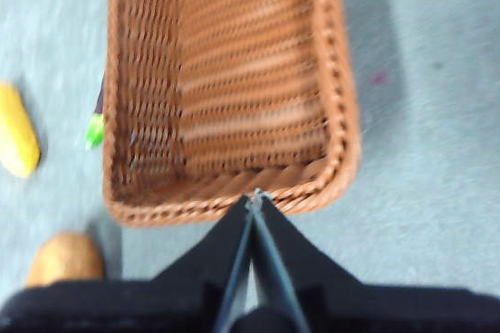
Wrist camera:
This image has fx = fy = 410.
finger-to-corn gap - 0.40 m
